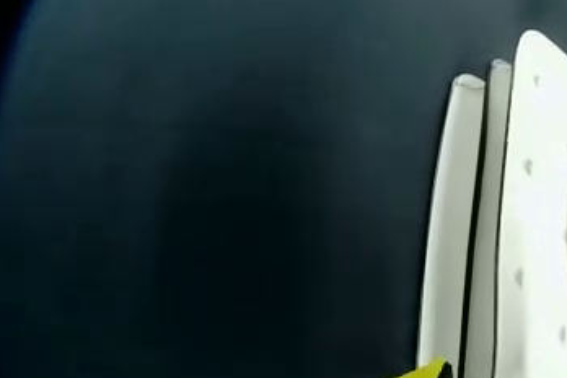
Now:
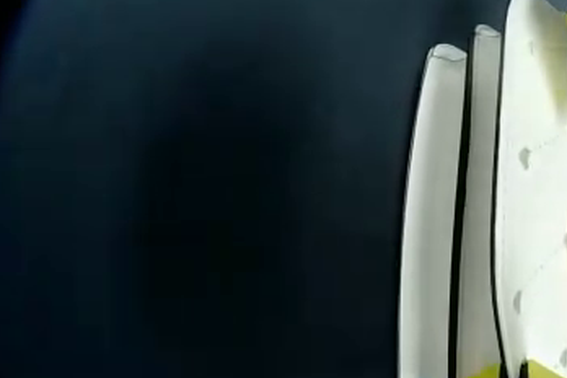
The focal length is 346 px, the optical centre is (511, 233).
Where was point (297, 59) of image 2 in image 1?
[344, 82]
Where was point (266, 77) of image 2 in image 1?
[319, 95]
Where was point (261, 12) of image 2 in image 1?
[312, 40]
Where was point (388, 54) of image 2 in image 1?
[417, 81]
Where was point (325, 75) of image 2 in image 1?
[367, 97]
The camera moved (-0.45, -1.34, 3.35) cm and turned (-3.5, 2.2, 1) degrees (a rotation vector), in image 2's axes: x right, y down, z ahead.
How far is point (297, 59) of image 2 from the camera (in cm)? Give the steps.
In image 1: (344, 82)
Lens distortion: too large to triangulate
Depth by eye ≈ 11.1 cm
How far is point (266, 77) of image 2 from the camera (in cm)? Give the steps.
In image 1: (319, 95)
Lens distortion: too large to triangulate
Depth by eye ≈ 10.2 cm
